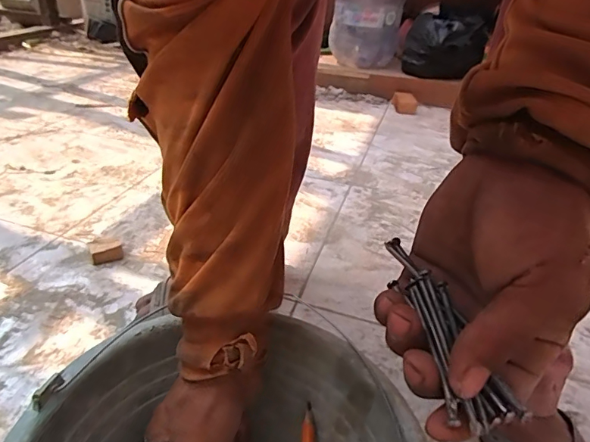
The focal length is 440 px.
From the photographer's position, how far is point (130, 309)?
56.4 cm

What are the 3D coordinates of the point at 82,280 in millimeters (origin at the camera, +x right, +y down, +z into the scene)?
(-300, 84, 604)

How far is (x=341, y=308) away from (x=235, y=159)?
0.392 metres

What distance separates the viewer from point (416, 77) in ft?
5.030

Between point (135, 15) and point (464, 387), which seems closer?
point (464, 387)

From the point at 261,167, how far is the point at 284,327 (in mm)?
138

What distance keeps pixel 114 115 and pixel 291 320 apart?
3.707 feet

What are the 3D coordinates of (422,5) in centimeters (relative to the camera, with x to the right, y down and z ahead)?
(52.4, -88.7, 185.2)

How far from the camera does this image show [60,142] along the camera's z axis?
40.89 inches

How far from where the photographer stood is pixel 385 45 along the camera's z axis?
162.6 cm

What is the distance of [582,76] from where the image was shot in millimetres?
197

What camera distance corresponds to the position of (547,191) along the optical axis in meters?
0.188

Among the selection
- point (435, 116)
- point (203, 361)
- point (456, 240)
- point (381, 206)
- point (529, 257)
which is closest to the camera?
point (529, 257)

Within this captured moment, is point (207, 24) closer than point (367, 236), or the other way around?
point (207, 24)

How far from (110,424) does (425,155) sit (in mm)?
996

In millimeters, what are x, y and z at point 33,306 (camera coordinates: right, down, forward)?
(-344, 112, 556)

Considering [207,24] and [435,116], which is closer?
[207,24]

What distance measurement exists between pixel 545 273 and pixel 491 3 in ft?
6.712

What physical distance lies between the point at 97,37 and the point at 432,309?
8.148 ft

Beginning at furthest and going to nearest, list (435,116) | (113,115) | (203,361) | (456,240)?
(435,116) → (113,115) → (203,361) → (456,240)

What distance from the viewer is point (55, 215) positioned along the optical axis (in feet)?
2.467

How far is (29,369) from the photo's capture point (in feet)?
1.538

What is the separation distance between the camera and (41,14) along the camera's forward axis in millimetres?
2255
